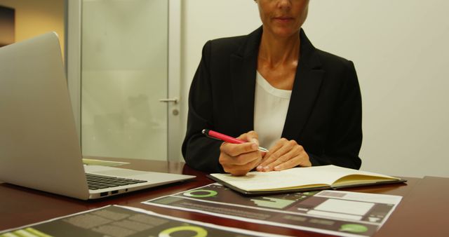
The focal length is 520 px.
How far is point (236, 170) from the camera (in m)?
0.956
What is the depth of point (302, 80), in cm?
130.1
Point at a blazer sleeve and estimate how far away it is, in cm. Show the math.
Position in the image: (201, 120)
Endpoints: (201, 170), (207, 42)
Span in pixels = √((207 − 201)² + (170 − 42)²) = 128 px
Physical span ≈ 31.2 cm
Distance from the camera = focal length × physical span ÷ span in pixels = 520 × 31.2 ÷ 128 = 126.8 cm
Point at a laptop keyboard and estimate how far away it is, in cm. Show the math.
Position in the image: (108, 181)
Endpoints: (87, 181), (146, 181)
Span in pixels = 146 − 87 = 59 px
Physical span ≈ 10.2 cm
Distance from the camera = focal length × physical span ÷ span in pixels = 520 × 10.2 ÷ 59 = 89.9 cm
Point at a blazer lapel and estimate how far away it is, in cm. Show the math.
Position in the image: (303, 90)
Endpoints: (293, 137), (303, 31)
Span in pixels = √((303 − 293)² + (137 − 31)²) = 106 px
Physical span ≈ 26.5 cm
Distance from the camera = focal length × physical span ÷ span in pixels = 520 × 26.5 ÷ 106 = 130.0 cm
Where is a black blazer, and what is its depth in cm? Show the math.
Position in the image: (305, 113)
Endpoints: (189, 95), (361, 111)
Span in pixels = √((361 − 189)² + (111 − 95)²) = 173 px
Physical span ≈ 43.9 cm
Distance from the camera = focal length × physical span ÷ span in pixels = 520 × 43.9 ÷ 173 = 132.0 cm
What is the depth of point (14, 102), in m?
0.846
